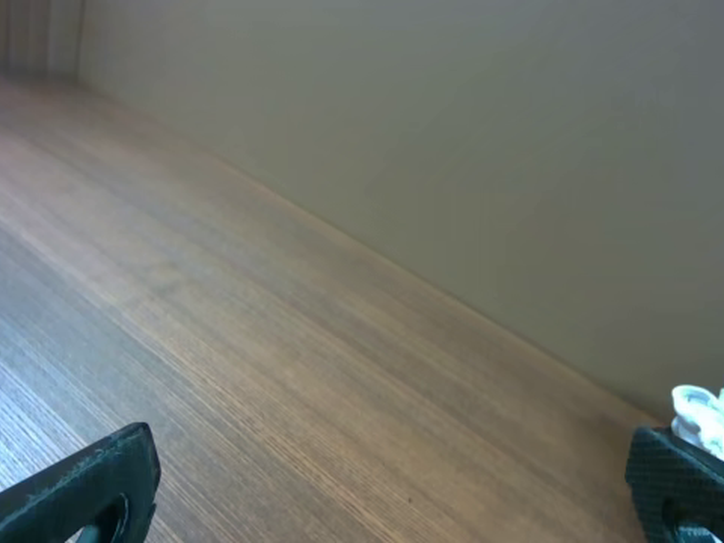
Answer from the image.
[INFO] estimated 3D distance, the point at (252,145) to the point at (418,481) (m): 0.595
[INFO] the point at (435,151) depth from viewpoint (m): 0.622
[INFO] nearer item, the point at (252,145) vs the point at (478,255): point at (478,255)
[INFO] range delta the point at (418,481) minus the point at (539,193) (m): -0.213
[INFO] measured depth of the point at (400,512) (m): 0.322
